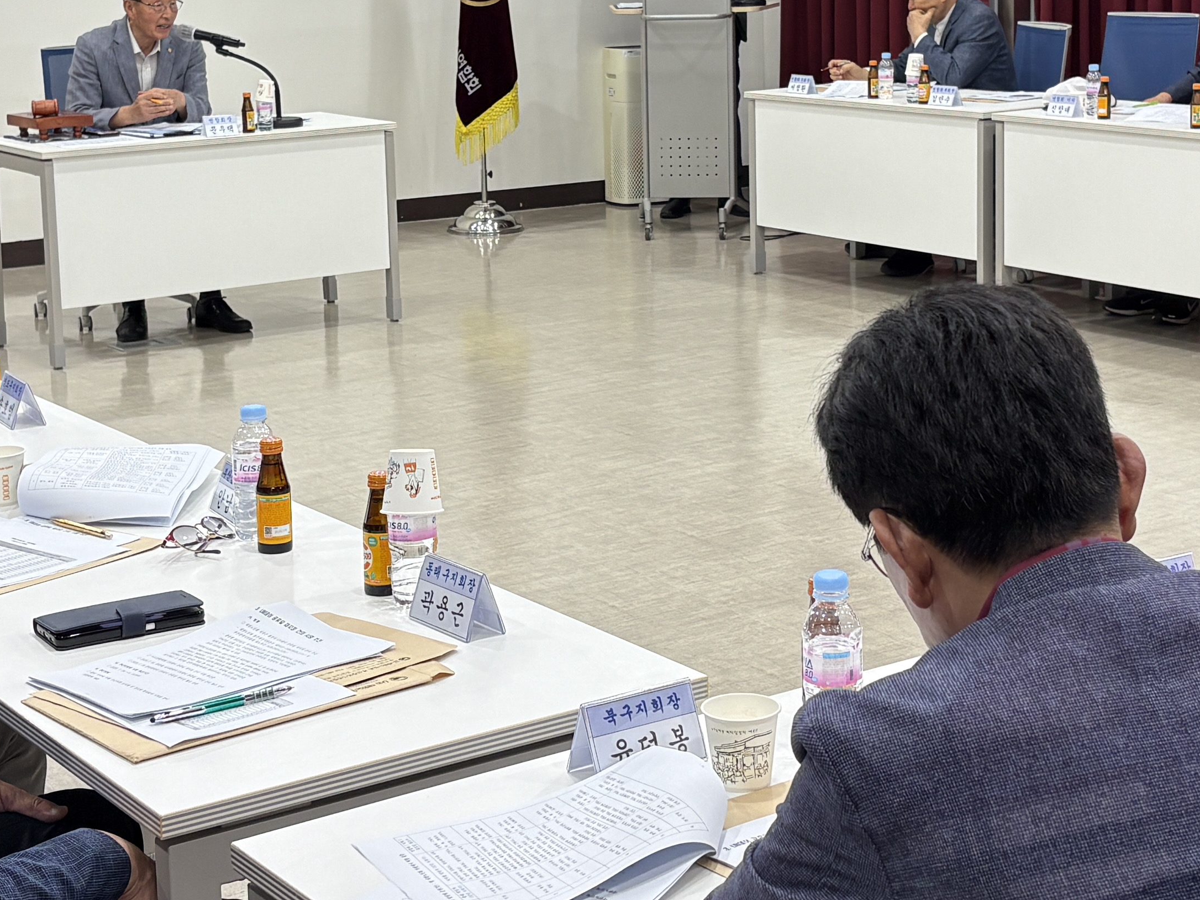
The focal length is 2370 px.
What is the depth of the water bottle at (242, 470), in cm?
300.6
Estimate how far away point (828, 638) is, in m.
2.20
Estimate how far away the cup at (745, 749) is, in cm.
213.5
